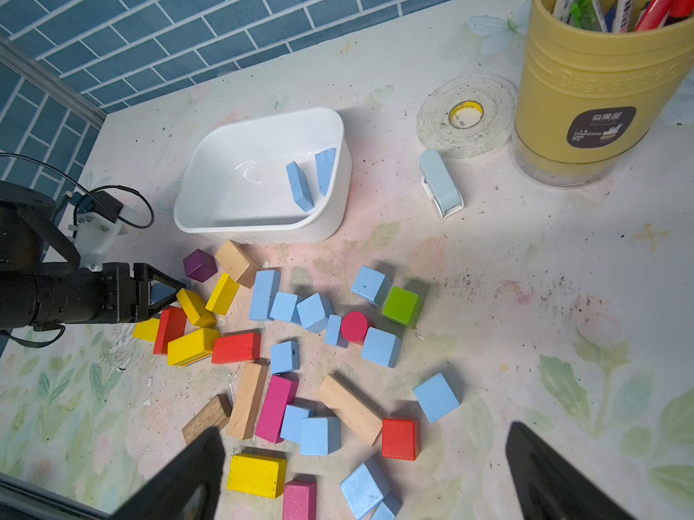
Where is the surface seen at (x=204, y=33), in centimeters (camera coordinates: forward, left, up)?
(59.0, 27.4, 40.9)

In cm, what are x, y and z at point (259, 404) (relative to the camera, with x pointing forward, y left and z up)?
(34.1, 10.2, -15.8)

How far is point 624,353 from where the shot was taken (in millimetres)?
237

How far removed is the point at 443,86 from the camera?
0.401m

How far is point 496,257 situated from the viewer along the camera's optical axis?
0.301 metres

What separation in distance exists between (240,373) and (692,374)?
435 mm

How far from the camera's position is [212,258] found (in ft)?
1.464

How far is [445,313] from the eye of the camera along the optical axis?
0.301 meters

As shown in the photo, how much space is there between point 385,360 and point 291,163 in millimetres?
291

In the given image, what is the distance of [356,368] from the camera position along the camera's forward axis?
1.033ft

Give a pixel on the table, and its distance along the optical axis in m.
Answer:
[568, 278], 0.271 m

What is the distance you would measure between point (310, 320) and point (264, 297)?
0.084m

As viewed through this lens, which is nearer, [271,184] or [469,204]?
[469,204]

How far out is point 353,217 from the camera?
0.385 metres

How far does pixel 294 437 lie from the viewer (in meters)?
0.299

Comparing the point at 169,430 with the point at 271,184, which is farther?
the point at 271,184

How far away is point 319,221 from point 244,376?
192 mm

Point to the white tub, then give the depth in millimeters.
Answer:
(253,232), 371 millimeters

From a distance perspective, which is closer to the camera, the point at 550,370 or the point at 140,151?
the point at 550,370
